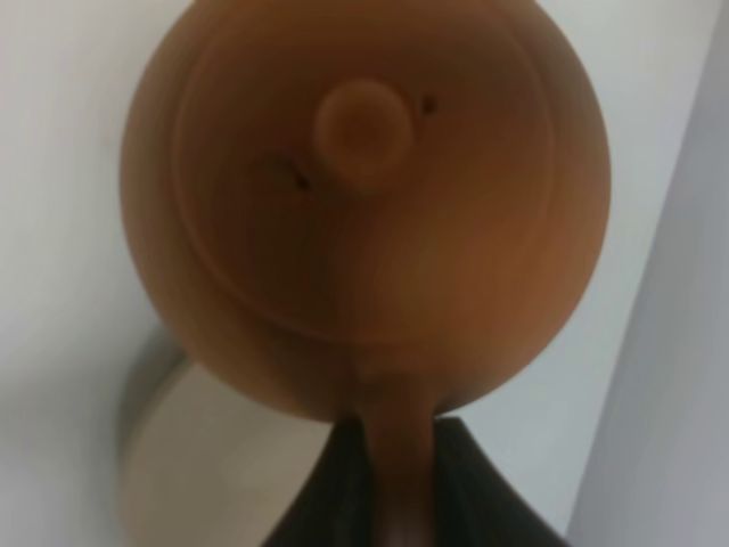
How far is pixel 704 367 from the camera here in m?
0.416

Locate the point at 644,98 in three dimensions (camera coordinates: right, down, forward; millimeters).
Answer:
(124, -79, 314)

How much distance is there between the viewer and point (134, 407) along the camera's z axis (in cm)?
21.5

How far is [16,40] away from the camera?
159 millimetres

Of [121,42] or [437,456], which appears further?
[121,42]

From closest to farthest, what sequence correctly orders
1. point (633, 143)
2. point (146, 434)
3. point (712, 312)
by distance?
1. point (146, 434)
2. point (633, 143)
3. point (712, 312)

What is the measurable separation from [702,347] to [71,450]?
1.156 feet

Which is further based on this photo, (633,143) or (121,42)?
(633,143)

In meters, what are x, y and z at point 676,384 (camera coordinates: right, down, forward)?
(0.190, 0.067, 0.431)

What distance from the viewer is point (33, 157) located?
0.171m

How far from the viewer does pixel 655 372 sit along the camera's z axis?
43.9 centimetres

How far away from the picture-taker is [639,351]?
1.460 feet

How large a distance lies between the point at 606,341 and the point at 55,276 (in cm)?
29.0

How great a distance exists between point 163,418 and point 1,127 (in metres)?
0.092

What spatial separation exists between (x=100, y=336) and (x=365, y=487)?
128 mm

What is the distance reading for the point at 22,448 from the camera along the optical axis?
0.199 m

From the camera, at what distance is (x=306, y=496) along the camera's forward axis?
9.2 centimetres
